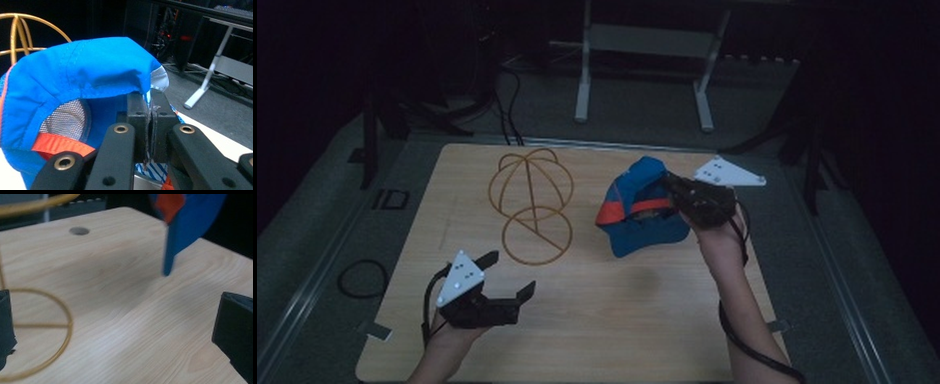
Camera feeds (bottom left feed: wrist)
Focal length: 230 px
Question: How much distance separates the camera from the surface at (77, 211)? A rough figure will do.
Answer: 2.38 m

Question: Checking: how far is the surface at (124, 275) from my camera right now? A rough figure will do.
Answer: 0.42 m

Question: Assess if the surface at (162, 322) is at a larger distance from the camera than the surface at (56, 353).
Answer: Yes

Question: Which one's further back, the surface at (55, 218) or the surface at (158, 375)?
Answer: The surface at (55, 218)

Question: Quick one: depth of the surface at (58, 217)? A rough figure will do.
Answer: 2.18 m

